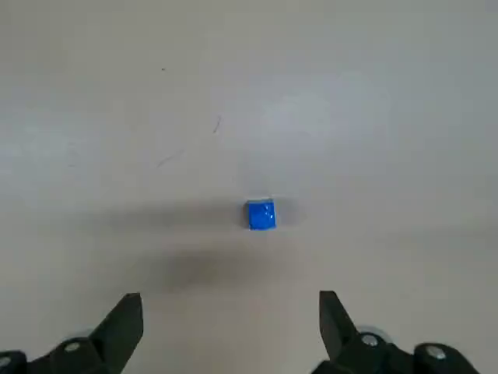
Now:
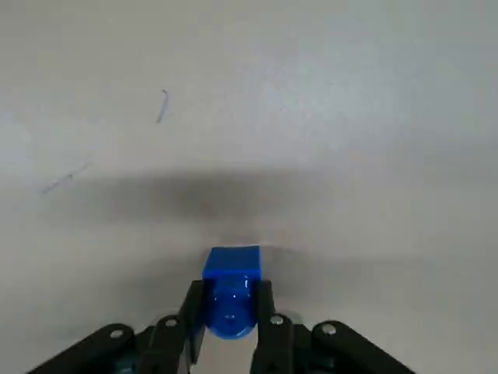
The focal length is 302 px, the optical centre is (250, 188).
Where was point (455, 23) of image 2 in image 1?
[351, 86]
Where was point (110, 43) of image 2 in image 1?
[186, 94]
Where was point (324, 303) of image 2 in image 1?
[292, 223]
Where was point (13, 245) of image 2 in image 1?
[133, 195]
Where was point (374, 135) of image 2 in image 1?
[315, 138]
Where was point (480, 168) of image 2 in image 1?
[367, 154]
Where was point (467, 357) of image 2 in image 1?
[365, 250]
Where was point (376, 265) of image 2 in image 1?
[318, 203]
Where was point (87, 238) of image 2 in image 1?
[172, 191]
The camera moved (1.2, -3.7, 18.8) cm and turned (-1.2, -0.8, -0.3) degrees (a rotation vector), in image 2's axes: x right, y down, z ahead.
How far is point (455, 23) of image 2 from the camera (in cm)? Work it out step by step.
Same point in image 1: (351, 86)
Lens distortion: small
Without the rotation = (351, 86) rotated by (1.2, 0.8, 0.3) degrees = (357, 79)
Disparity in x = 357 − 455 = -98 px
Pixels from centre = 357 − 250 = 107 px
Depth = (focal length × move right − pixels from centre × move ahead) / disparity = (302 × 1.2 − 107 × 18.8) / (-98) = (362.4 − 2011.6) / (-98) = -1649.2 / (-98) = 16.8 cm
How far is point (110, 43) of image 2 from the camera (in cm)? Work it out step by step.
Same point in image 1: (186, 94)
Lens distortion: small
Without the rotation = (186, 94) rotated by (1.2, 0.8, 0.3) degrees = (190, 87)
Disparity in x = 190 − 110 = 80 px
Pixels from centre = 190 − 250 = -60 px
Depth = (focal length × move right − pixels from centre × move ahead) / disparity = (302 × 1.2 − (-60) × 18.8) / 80 = (362.4 − (-1128)) / 80 = 1490.4 / 80 = 18.6 cm
